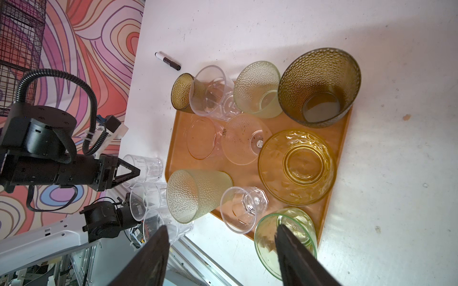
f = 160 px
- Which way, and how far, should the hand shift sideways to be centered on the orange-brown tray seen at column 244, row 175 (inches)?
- Right: 2.0 inches
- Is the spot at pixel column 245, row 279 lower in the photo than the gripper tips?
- Yes
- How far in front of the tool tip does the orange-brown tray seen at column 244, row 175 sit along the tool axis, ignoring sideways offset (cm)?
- 19.5 centimetres
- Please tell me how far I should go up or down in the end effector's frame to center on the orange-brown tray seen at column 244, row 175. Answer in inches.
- Down: 4.4 inches
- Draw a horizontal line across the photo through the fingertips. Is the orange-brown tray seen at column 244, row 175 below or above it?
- Above
